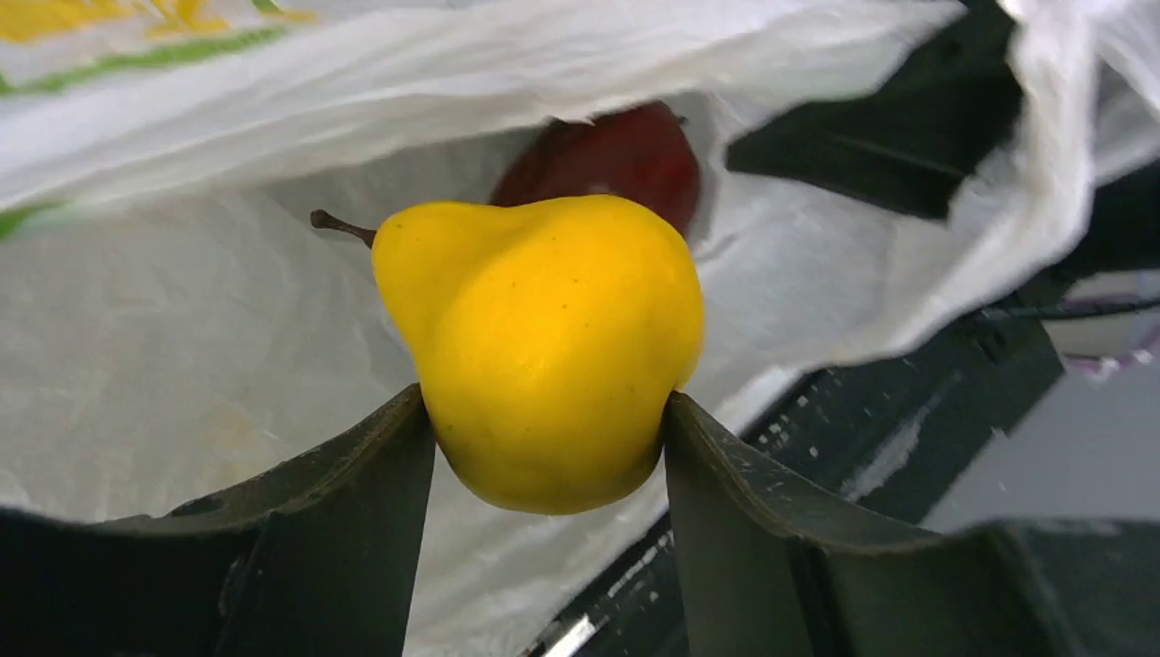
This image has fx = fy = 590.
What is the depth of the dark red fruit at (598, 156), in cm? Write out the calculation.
True size ≈ 7.1 cm
Opposite edges: (530, 146), (699, 172)
Size in the image = √((699 - 530)² + (172 - 146)²) = 171 px
Distance from the camera = focal length · true size / size in the image = 590 · 7.1 / 171 = 24.5 cm
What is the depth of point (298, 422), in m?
0.25
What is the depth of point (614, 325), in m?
0.12
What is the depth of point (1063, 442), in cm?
38.6
